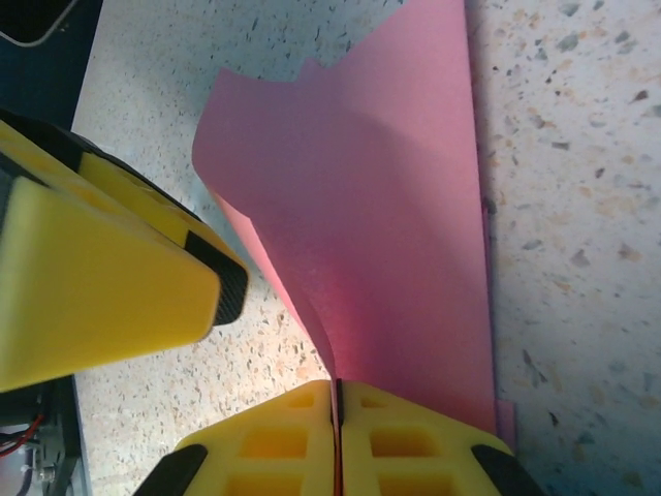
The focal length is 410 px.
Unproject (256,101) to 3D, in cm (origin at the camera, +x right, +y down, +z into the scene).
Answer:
(-2.9, -5.7, 15.4)

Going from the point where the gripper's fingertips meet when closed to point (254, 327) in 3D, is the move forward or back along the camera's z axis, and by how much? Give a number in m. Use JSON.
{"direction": "forward", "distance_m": 0.055}

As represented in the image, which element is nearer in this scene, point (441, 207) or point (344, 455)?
point (344, 455)

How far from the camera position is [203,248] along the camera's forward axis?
110 millimetres

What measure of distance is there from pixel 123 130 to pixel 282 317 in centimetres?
26.3

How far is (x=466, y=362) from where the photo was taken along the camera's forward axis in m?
0.09

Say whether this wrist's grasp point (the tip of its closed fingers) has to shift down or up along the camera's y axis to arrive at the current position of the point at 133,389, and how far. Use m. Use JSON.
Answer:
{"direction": "down", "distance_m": 0.044}

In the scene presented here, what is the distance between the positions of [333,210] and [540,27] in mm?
67

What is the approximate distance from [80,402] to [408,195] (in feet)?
1.08

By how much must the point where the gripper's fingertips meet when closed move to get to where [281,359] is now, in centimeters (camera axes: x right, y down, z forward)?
(-1.8, 0.1, 4.2)

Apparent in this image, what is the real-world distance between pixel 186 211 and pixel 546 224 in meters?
0.11

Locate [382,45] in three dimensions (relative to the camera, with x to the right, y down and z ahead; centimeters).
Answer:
(1.4, -5.8, 11.3)

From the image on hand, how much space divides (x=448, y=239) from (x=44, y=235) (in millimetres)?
78

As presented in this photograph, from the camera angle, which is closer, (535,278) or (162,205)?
(535,278)

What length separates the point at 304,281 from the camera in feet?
0.42

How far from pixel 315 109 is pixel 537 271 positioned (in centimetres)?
8.7

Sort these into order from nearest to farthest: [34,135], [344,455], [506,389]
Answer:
[344,455] < [506,389] < [34,135]

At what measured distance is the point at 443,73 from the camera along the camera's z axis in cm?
9.8

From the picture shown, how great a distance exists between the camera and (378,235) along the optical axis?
0.352 ft

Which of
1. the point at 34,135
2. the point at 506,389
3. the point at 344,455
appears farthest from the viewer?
the point at 34,135

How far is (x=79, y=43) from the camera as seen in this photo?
0.48 meters

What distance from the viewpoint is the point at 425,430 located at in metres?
0.07

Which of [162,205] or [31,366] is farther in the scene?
[162,205]

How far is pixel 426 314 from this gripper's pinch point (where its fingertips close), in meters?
0.03

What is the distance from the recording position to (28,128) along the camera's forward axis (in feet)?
0.37

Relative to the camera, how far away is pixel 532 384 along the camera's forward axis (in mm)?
77

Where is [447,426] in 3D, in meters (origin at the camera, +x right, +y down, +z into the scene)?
(0.019, 0.029, 0.068)
